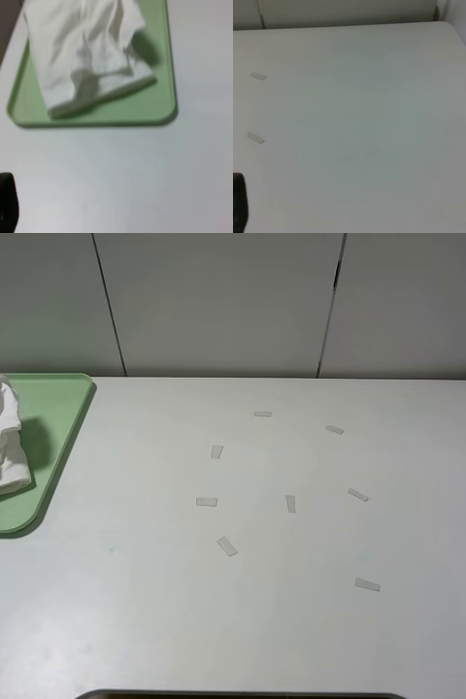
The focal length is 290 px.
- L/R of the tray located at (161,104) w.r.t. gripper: right
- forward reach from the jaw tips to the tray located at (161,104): 0.26m
